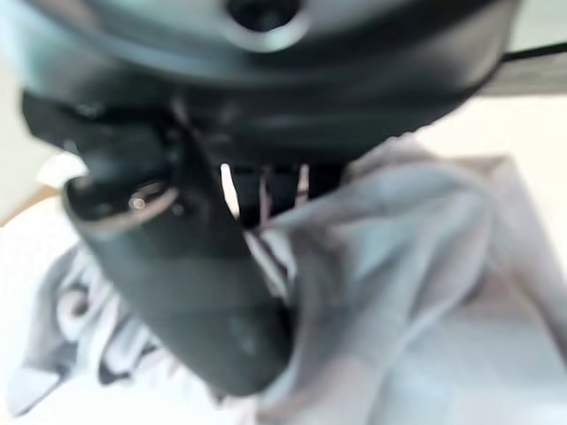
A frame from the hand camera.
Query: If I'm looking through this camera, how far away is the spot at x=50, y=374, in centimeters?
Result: 16.3 centimeters
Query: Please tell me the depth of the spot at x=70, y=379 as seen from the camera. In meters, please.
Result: 0.159 meters
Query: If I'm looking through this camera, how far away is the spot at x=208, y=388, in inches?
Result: 3.8 inches
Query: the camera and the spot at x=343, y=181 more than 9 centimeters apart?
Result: yes
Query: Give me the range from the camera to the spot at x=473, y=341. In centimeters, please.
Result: 9.5 centimeters
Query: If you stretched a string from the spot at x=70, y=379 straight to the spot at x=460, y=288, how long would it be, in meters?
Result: 0.214 meters
